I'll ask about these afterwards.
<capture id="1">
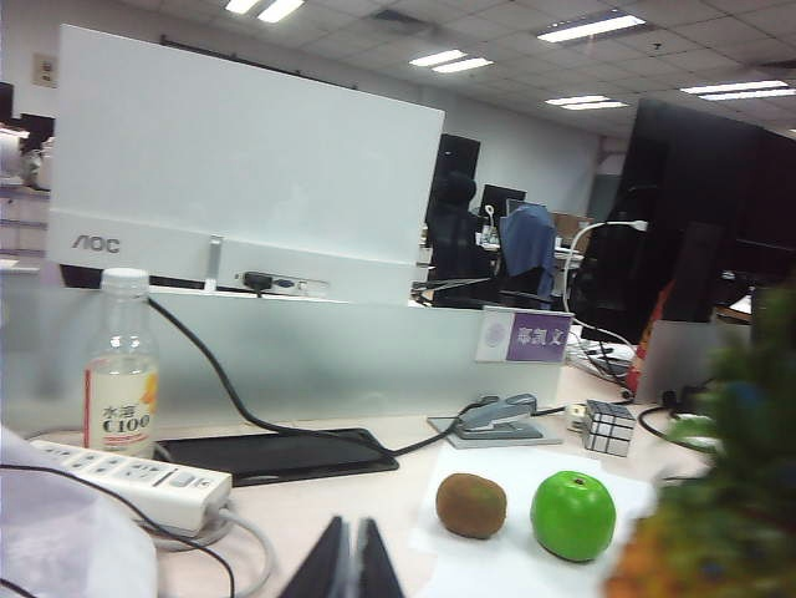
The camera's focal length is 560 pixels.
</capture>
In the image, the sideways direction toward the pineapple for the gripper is right.
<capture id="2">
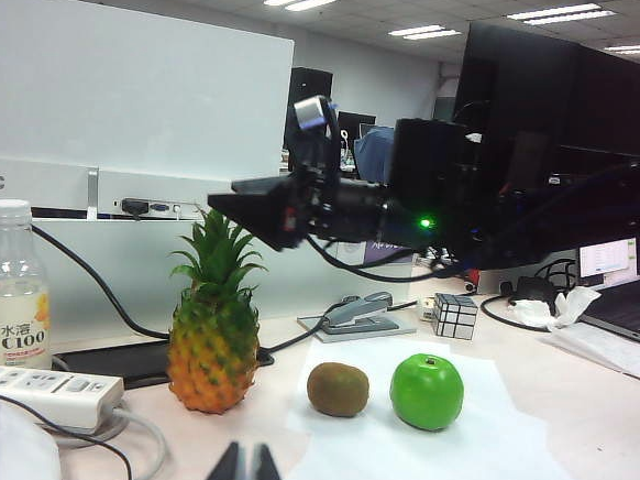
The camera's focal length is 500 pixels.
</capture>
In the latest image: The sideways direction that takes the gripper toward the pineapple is left.
